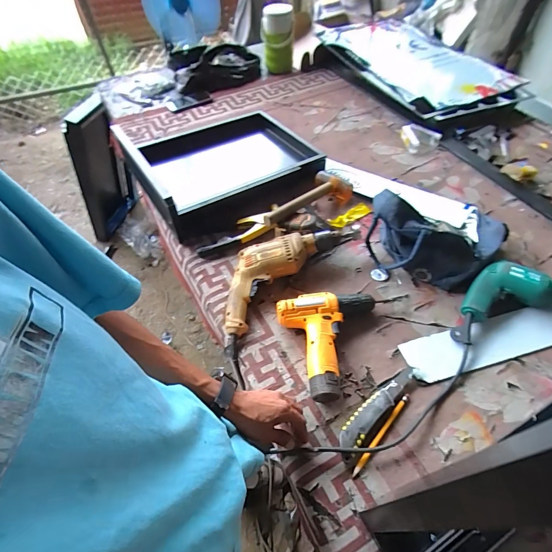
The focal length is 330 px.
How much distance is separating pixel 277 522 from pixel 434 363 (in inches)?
32.70

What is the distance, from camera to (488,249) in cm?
66.7

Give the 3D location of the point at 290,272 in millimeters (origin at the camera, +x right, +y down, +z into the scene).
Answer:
(32, -8, 696)

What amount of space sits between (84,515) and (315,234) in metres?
0.611

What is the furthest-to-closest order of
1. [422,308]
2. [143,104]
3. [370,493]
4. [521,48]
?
[521,48]
[143,104]
[422,308]
[370,493]

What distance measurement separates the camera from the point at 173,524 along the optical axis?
25.5cm

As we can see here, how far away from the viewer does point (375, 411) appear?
0.524 metres

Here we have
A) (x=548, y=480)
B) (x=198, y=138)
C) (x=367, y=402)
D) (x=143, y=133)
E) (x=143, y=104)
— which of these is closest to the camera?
(x=548, y=480)

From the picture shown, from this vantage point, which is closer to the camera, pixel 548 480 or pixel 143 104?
pixel 548 480

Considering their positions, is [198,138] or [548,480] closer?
[548,480]

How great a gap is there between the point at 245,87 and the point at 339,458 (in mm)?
1315

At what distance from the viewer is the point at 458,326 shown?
612mm

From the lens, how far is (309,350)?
1.880 ft

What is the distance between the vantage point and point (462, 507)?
1.411 feet

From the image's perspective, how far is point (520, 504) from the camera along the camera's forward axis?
16.07 inches

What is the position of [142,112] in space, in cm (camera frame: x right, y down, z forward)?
(-50.9, -62.3, 123.7)

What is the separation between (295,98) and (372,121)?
34.0 cm

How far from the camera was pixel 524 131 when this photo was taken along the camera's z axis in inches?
39.37

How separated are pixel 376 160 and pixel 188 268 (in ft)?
2.051

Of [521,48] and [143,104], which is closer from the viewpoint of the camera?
[143,104]

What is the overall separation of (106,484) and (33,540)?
51 millimetres

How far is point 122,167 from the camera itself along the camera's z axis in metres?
1.948

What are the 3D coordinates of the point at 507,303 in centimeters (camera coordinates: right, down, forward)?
(44.6, 5.3, 62.7)
